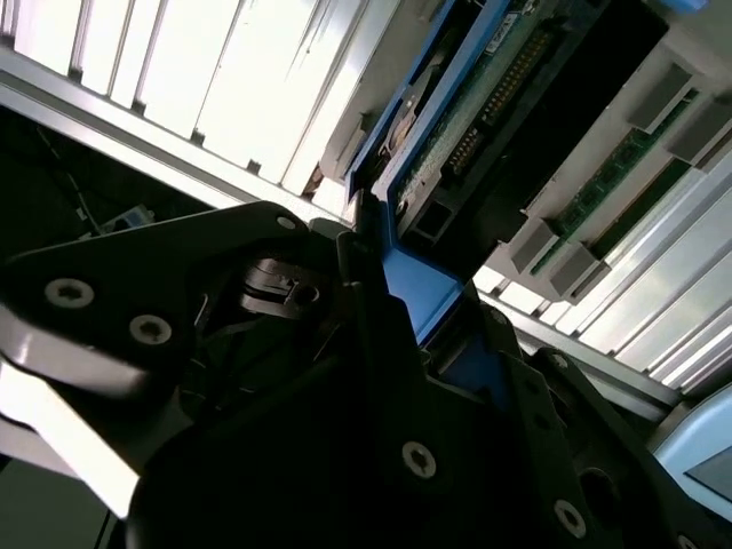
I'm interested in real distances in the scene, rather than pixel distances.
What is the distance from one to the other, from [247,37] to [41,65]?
5.12 inches

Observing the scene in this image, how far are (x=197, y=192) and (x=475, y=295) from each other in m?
0.24

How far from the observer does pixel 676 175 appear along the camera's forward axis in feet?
0.92

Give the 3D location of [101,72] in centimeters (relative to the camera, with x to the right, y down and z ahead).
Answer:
(-16.2, -12.3, 27.5)

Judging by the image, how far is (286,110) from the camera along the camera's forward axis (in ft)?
0.94

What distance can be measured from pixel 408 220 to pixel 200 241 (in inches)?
2.21

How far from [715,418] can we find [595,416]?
0.35 metres

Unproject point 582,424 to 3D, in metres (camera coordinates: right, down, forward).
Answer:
(0.051, 0.036, 0.105)

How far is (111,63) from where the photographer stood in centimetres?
27.3

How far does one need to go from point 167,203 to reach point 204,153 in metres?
1.00

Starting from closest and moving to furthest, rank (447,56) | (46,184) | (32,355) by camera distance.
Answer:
(32,355), (447,56), (46,184)

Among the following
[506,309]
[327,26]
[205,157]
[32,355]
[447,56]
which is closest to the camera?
[32,355]

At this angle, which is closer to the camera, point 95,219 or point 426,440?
point 426,440

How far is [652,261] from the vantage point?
0.33 m

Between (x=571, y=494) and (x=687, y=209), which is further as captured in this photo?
(x=687, y=209)

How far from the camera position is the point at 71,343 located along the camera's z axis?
61 mm

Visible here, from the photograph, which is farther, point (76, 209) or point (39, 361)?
point (76, 209)

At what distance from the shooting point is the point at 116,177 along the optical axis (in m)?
1.17

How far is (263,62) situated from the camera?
0.27 m

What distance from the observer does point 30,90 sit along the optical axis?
0.28m

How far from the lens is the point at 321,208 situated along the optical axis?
31.7 cm

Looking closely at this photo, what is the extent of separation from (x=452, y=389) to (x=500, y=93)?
73 millimetres

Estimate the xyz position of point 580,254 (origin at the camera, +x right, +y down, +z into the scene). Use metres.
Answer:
(0.150, -0.012, 0.312)
